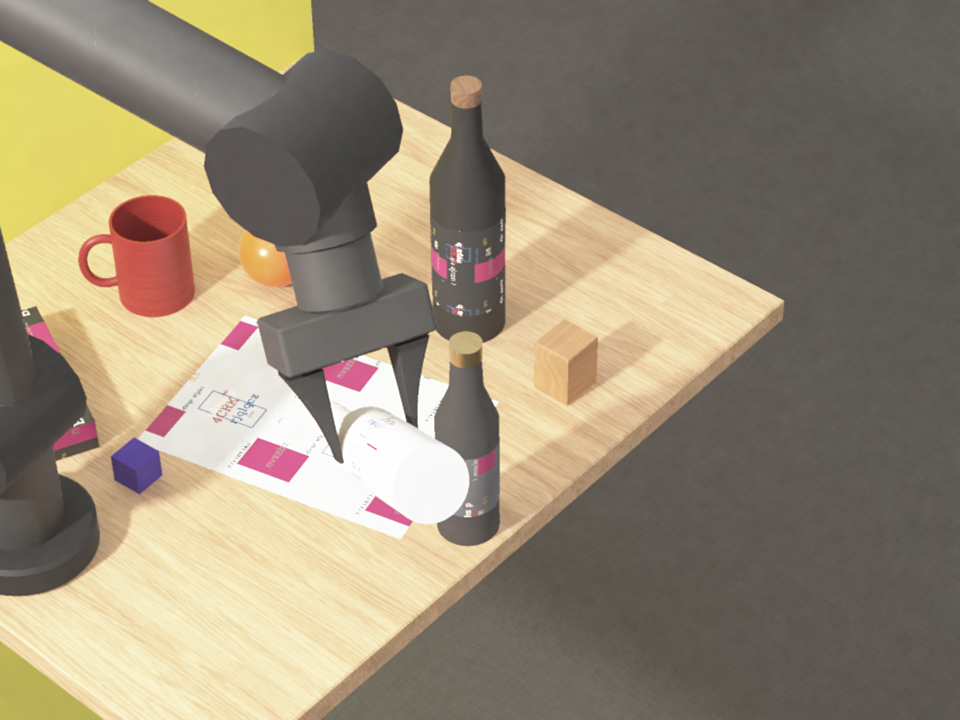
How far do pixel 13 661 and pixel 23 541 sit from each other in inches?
30.99

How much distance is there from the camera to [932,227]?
390.5cm

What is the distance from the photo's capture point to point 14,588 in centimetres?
211.7

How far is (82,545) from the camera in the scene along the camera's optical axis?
2133 millimetres

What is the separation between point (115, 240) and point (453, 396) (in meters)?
0.49

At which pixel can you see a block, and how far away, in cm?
[136,465], 220.9 cm

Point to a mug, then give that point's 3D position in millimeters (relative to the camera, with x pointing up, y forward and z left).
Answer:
[147, 256], at (106, 2361, 340)

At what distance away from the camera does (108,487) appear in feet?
7.33

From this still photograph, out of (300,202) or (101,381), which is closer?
(300,202)

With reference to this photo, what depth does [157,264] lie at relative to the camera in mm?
2371

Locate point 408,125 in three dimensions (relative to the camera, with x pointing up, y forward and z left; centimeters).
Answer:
(27.1, 266.3, 8.3)

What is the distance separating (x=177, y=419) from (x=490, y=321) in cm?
33.5

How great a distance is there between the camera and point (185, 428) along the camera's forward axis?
2.29 metres

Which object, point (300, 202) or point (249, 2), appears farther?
point (249, 2)

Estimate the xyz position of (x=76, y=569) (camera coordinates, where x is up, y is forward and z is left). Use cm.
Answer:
(-19.4, 213.8, 37.4)

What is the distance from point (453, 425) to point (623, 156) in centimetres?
204.1

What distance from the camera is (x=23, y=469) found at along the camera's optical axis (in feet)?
6.68

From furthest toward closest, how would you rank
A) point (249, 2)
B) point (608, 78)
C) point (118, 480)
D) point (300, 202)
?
point (608, 78)
point (249, 2)
point (118, 480)
point (300, 202)

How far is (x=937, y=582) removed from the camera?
3310mm
